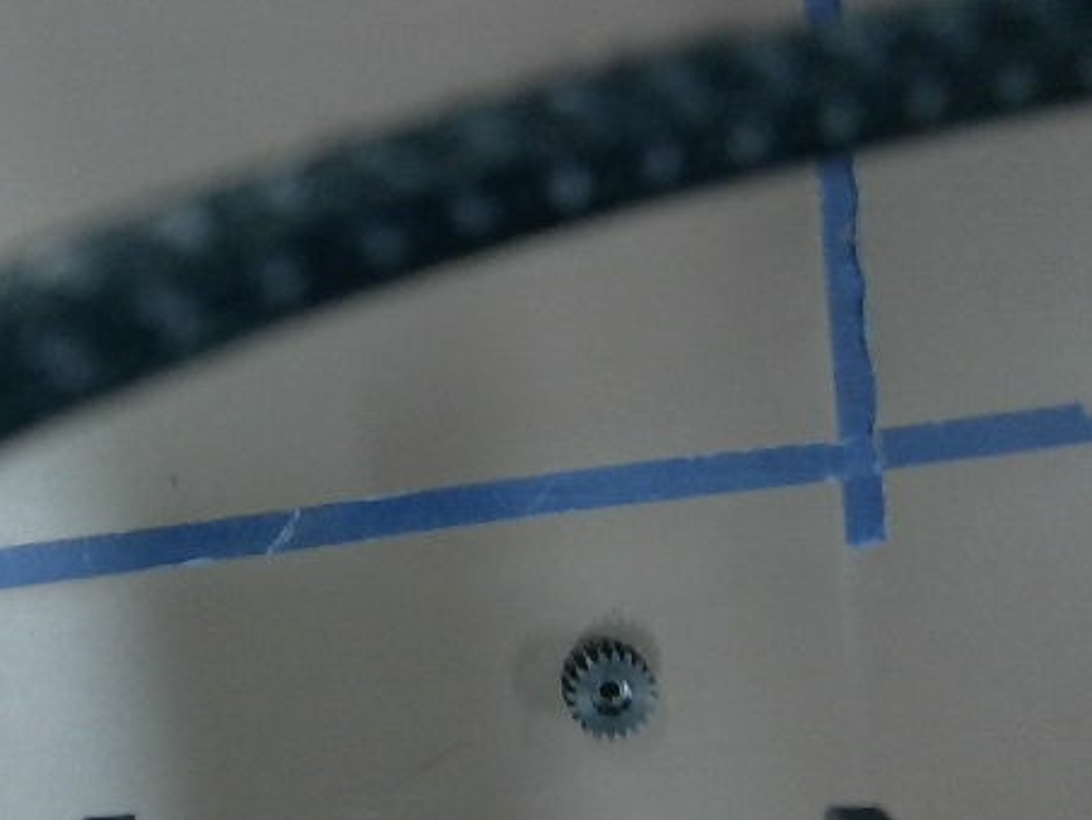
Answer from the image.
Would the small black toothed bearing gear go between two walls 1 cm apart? no
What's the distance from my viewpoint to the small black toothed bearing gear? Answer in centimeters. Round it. 27
